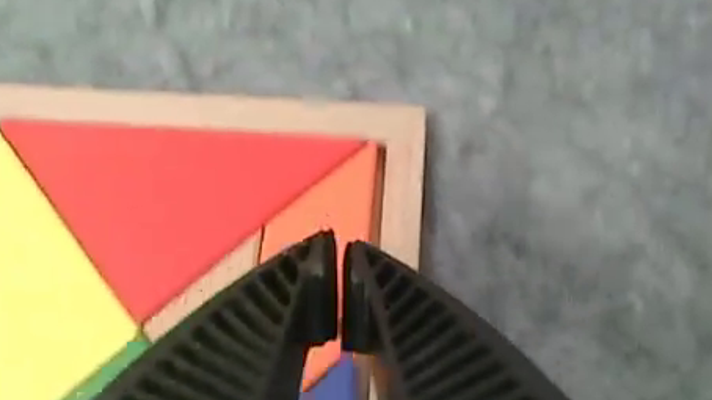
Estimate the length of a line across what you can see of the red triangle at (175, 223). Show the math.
Physical size ≈ 4.3 cm
Opposite edges: (172, 297), (181, 129)
Apparent size = √((181 − 172)² + (297 − 129)²) = 168 px
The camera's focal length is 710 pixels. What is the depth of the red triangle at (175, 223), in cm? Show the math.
Distance from the camera = focal length × physical size ÷ apparent size = 710 × 4.3 ÷ 168 = 18.2 cm
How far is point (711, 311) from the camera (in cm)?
16.7
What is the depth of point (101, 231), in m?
0.173
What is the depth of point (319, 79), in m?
0.197
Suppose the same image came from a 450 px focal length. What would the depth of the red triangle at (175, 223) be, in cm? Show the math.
Distance from the camera = focal length × physical size ÷ apparent size = 450 × 4.3 ÷ 168 = 11.5 cm
